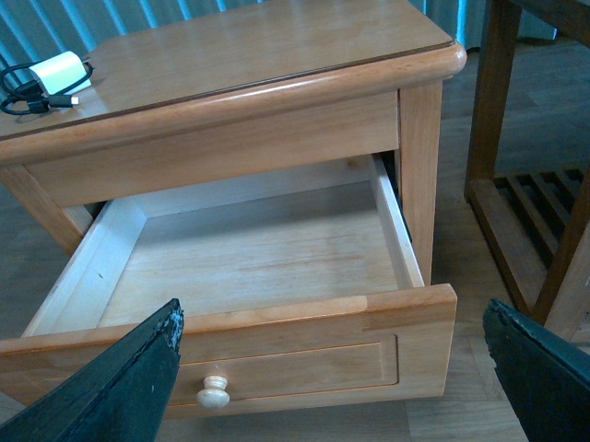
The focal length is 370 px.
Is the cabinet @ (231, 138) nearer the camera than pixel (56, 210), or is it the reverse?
cabinet @ (231, 138)
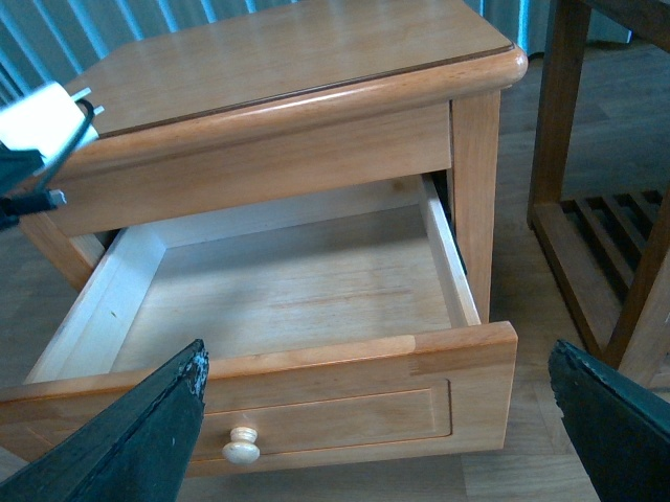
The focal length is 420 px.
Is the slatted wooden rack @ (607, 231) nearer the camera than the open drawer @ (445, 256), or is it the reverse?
open drawer
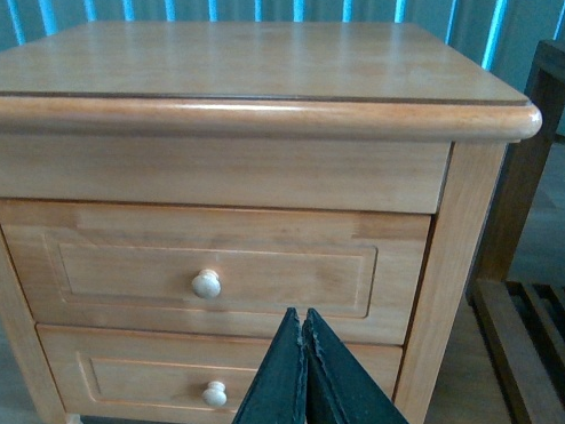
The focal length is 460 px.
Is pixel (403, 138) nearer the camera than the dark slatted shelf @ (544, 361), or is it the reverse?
pixel (403, 138)
